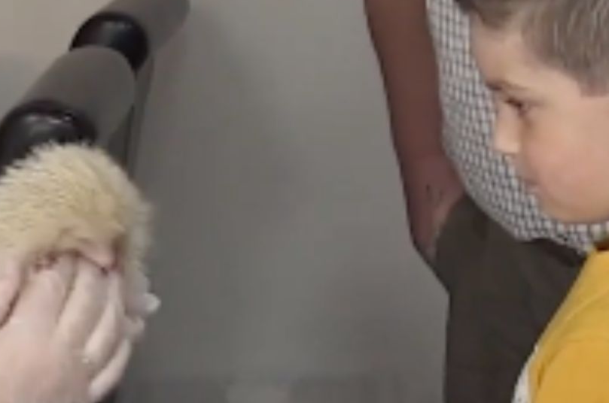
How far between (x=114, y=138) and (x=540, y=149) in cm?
38

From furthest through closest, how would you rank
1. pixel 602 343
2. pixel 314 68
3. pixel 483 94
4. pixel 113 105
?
pixel 314 68
pixel 483 94
pixel 113 105
pixel 602 343

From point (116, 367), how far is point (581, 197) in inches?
11.8

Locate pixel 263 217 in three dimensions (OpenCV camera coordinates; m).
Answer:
(-0.06, 0.02, 1.98)

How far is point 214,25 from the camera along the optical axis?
6.28 feet

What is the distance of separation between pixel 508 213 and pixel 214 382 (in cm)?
90

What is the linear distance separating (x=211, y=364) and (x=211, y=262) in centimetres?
15

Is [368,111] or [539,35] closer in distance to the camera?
[539,35]

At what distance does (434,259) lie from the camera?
143 cm

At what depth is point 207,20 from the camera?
191 centimetres

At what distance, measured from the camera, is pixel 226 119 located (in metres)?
1.95

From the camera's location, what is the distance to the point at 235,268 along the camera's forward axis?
200 centimetres

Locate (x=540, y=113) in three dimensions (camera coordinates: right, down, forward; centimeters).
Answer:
(14, -5, 86)

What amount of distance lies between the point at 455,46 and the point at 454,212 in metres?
0.24

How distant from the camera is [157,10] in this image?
1.52m

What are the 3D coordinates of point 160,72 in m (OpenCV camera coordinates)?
(-0.19, -0.17, 1.94)

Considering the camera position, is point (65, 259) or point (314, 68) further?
point (314, 68)

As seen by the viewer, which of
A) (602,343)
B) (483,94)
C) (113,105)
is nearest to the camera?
(602,343)

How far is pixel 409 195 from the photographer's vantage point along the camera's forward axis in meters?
1.49

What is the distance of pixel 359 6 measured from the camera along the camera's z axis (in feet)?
6.21

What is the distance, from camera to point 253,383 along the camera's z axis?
2026mm

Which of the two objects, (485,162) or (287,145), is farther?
(287,145)

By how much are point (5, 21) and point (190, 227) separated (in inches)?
14.3
